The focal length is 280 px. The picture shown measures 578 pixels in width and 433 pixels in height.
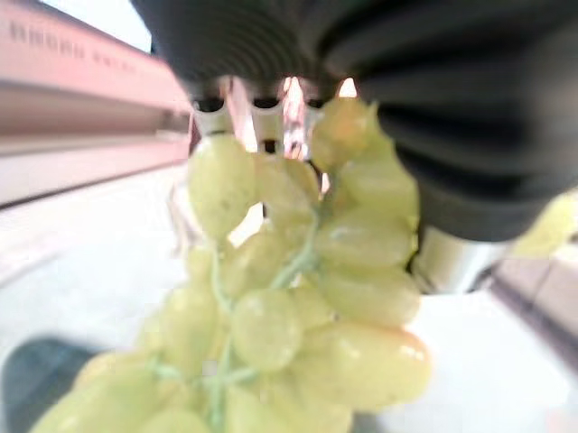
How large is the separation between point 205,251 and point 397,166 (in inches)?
2.97

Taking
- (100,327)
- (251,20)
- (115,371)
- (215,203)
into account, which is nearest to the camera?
(251,20)

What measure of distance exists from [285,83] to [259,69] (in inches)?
0.83

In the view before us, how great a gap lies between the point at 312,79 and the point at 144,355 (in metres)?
0.107

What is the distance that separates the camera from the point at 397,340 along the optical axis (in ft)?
0.292

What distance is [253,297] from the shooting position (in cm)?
10.5

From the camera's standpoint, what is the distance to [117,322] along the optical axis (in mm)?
296

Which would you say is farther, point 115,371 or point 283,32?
point 115,371

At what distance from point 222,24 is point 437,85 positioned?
0.164 ft

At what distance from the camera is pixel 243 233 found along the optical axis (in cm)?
13.8

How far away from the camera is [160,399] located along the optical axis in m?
0.086

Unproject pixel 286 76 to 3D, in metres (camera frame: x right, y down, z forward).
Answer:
(-0.002, -0.047, 0.084)

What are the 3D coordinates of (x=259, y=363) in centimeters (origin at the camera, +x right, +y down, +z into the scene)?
(-1.2, 4.6, 9.8)

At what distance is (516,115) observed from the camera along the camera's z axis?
0.039 meters

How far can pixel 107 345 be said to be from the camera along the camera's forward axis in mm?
271

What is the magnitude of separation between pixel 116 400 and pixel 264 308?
4.9cm

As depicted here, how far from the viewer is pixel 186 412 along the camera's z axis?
3.25 inches

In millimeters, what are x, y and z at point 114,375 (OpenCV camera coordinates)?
(-53, 42, 84)

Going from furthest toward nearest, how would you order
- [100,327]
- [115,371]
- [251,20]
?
[100,327] > [115,371] > [251,20]

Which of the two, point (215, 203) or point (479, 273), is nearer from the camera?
point (479, 273)

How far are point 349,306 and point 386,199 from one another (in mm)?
39

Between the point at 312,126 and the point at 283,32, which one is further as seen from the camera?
the point at 312,126

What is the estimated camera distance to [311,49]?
0.062 m
